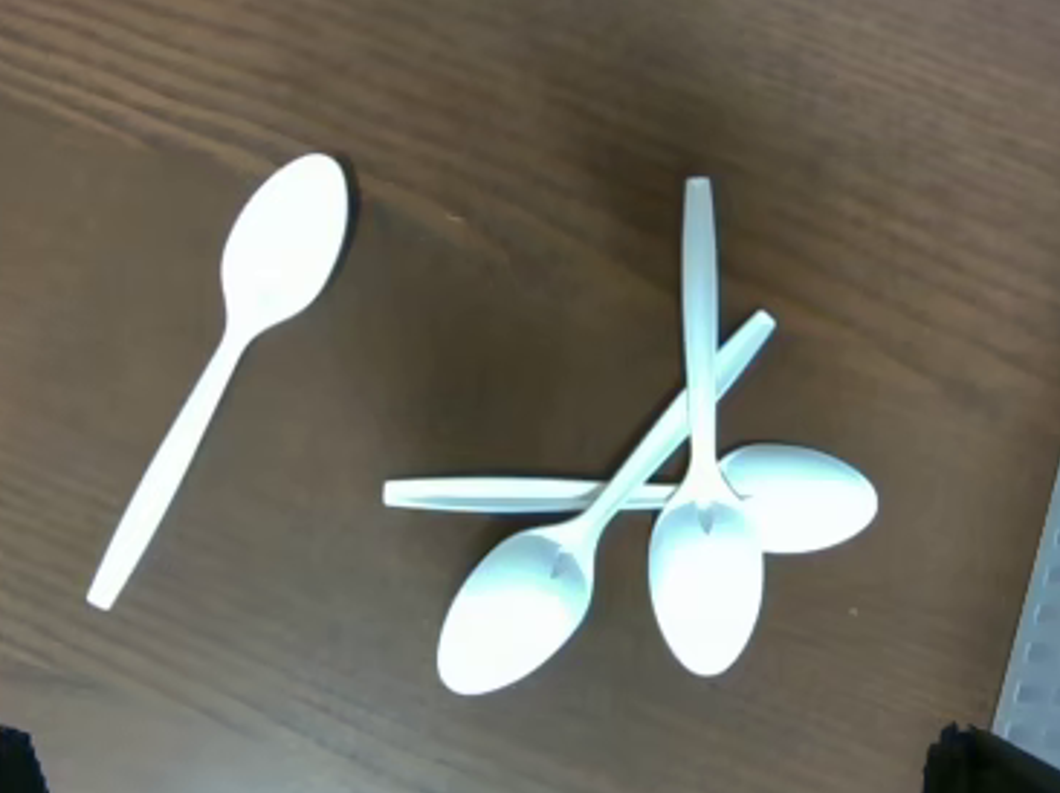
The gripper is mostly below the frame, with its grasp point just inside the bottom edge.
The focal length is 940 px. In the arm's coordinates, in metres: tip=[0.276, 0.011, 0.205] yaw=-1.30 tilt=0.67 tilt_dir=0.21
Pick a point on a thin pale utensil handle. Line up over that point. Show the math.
Thin pale utensil handle: pixel (745, 342)
Spot straight below the gripper: (433, 690)
Gap right in the image ≈ 0.107 m
Gap up in the image ≈ 0.119 m
Image right, in the arm's axes = (cos(yaw), sin(yaw)) = (cos(-1.30), sin(-1.30)) = (0.267, -0.964)
Image up, in the arm's axes = (-sin(yaw), cos(yaw)) = (0.964, 0.267)
Move = gap right * image right + gap up * image up = 0.107 * (0.267, -0.964) + 0.119 * (0.964, 0.267) = (0.143, -0.071) m
New position = tip + move = (0.276, 0.011) + (0.143, -0.071) = (0.419, -0.060) m
Distance to move = sqrt(0.143^2 + (-0.071)^2) = 0.160 m
Lined up to begin with (within 0.02 m)? 0.160 >= 0.02, so no
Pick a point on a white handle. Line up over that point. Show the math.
White handle: pixel (172, 458)
Spot straight below the gripper: (433, 690)
Gap right in the image ≈ -0.090 m
Gap up in the image ≈ 0.075 m
Image right, in the arm's axes = (cos(yaw), sin(yaw)) = (cos(-1.30), sin(-1.30)) = (0.267, -0.964)
Image up, in the arm's axes = (-sin(yaw), cos(yaw)) = (0.964, 0.267)
Move = gap right * image right + gap up * image up = -0.090 * (0.267, -0.964) + 0.075 * (0.964, 0.267) = (0.048, 0.107) m
New position = tip + move = (0.276, 0.011) + (0.048, 0.107) = (0.324, 0.118) m
Distance to move = sqrt(0.048^2 + 0.107^2) = 0.117 m
Lined up to begin with (within 0.02 m)? 0.117 >= 0.02, so no
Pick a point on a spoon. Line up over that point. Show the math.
Spoon: pixel (282, 247)
Spot straight below the gripper: (433, 690)
Gap right in the image ≈ -0.055 m
Gap up in the image ≈ 0.147 m
Image right, in the arm's axes = (cos(yaw), sin(yaw)) = (cos(-1.30), sin(-1.30)) = (0.267, -0.964)
Image up, in the arm's axes = (-sin(yaw), cos(yaw)) = (0.964, 0.267)
Move = gap right * image right + gap up * image up = -0.055 * (0.267, -0.964) + 0.147 * (0.964, 0.267) = (0.127, 0.092) m
New position = tip + move = (0.276, 0.011) + (0.127, 0.092) = (0.403, 0.103) m
Distance to move = sqrt(0.127^2 + 0.092^2) = 0.157 m
Lined up to begin with (within 0.02 m)? 0.157 >= 0.02, so no
